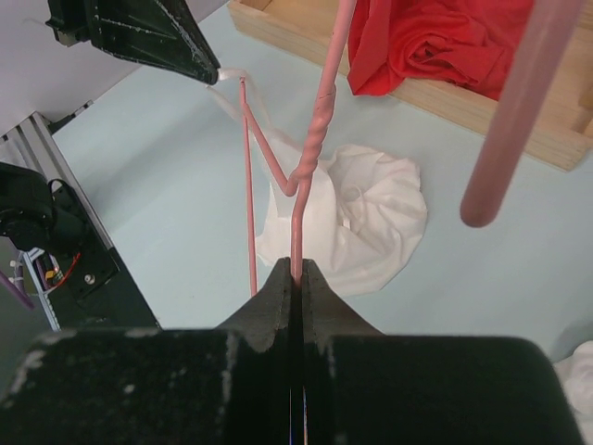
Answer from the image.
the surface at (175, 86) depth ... 634 millimetres.
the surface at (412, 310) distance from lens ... 414 millimetres.
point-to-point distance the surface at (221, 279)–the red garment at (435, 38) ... 404 millimetres.
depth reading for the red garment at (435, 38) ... 437 millimetres.
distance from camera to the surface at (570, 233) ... 410 millimetres.
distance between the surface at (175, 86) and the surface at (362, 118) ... 340 millimetres.
